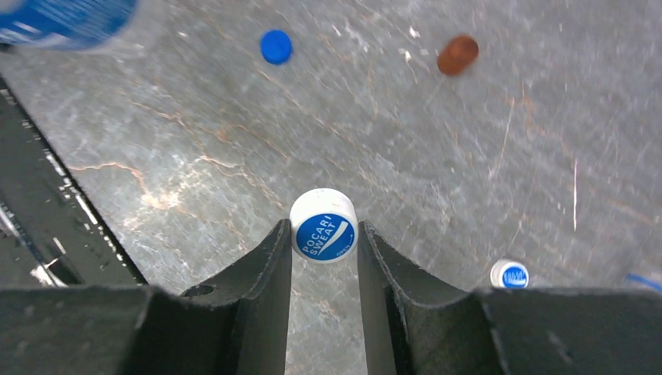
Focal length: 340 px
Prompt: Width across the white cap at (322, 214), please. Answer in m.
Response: 0.027 m

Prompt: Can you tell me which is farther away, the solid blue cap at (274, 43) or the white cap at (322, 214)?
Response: the solid blue cap

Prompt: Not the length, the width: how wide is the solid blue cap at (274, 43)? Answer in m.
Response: 0.029 m

